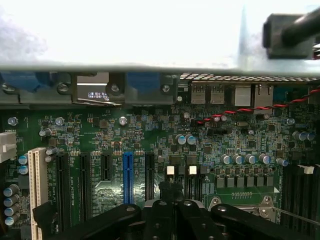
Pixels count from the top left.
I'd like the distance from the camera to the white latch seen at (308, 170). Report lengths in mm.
~186 millimetres.
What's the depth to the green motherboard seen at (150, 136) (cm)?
~19.1 centimetres.
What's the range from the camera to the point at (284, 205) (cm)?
~20.6 centimetres.
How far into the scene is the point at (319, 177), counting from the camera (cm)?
~20.7 centimetres.
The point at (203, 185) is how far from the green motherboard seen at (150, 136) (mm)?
~74 millimetres.
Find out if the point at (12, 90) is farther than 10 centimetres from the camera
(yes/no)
No.
